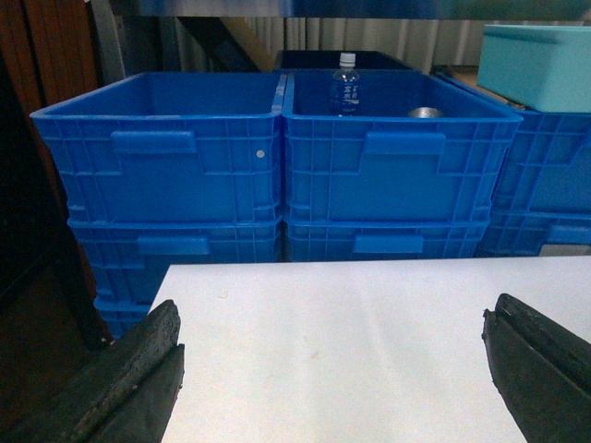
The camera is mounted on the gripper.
Question: How far does the spot at column 547, row 191 sit from the spot at column 407, row 384? Answer in inches. Answer in JSON.
Answer: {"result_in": 15.5}

Question: What's the 3D distance the spot at column 232, row 209 to the spot at column 403, row 146? Answer in inches. Answer in JSON.
Answer: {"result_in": 9.6}

Question: Estimate how far from the lens the spot at column 407, row 384 is. Answer in inches. Answer in JSON.
Answer: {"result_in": 14.7}

Question: Who is nearer to the camera, the spot at column 403, row 146 or the spot at column 547, row 191? Answer in JSON.
Answer: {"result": "spot at column 403, row 146"}

Question: what depth is the spot at column 232, row 209 at
Answer in inches. Answer in JSON.
Answer: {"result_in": 20.6}

Question: Need depth of the spot at column 318, row 268 from the camera. Answer in inches. Answer in JSON.
Answer: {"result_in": 21.3}

Question: What distance separates the spot at column 155, row 245 from the camera? Answer in inches. Answer in JSON.
Answer: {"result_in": 21.0}

